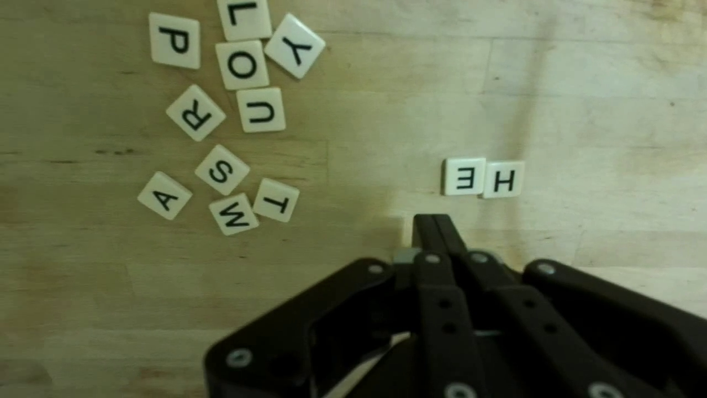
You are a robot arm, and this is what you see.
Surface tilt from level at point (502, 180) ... 6 degrees
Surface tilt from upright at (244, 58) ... 90 degrees
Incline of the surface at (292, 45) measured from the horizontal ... 1 degree
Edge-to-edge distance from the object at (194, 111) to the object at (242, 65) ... 1.0 cm
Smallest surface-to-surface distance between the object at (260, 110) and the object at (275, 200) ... 2.4 cm
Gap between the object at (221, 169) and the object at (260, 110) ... 1.4 cm
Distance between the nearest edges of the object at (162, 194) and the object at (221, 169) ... 1.0 cm
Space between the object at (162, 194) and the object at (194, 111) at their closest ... 2.4 cm
